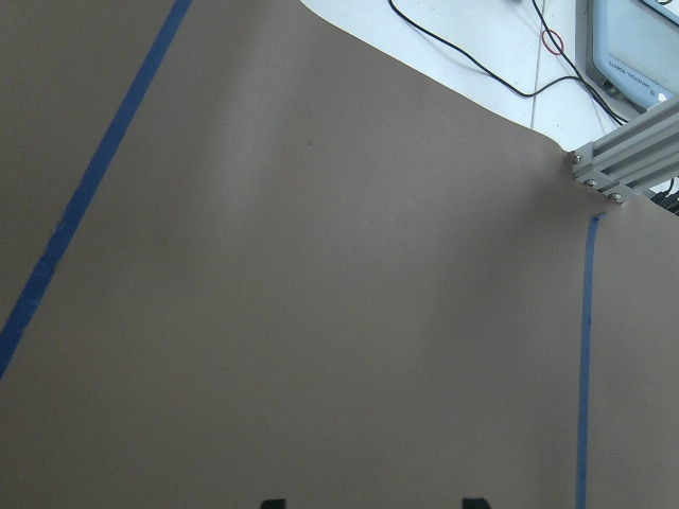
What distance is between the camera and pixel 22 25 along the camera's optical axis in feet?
1.004

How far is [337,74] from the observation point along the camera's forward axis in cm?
39.7

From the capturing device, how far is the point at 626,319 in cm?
45.0

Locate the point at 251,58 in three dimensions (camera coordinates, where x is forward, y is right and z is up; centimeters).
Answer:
(36.8, -6.6, 14.8)

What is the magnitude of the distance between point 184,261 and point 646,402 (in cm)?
40.6

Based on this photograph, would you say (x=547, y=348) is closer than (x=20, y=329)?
No

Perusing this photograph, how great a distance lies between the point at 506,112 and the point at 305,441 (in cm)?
49.6

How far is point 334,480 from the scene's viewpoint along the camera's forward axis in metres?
0.303

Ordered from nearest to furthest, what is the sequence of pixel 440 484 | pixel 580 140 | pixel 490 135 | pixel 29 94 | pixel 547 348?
1. pixel 29 94
2. pixel 440 484
3. pixel 547 348
4. pixel 490 135
5. pixel 580 140

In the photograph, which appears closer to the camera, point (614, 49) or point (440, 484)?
point (440, 484)

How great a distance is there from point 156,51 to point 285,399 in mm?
249

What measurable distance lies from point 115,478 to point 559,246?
386 mm

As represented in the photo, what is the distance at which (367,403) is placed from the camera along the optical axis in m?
0.326

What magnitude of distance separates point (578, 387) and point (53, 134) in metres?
0.424

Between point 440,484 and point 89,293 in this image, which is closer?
point 89,293

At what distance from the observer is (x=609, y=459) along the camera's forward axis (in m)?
0.396

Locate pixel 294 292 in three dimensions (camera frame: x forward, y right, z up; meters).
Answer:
(0.329, -0.030, -0.023)

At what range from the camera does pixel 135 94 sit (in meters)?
0.323

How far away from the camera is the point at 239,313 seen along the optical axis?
0.310 m

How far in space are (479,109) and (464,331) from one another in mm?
209

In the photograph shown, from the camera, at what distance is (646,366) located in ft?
1.457

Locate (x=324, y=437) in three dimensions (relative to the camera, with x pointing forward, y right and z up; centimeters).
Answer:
(30.8, -1.0, -11.2)

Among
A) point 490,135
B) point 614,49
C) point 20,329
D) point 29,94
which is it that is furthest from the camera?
point 614,49
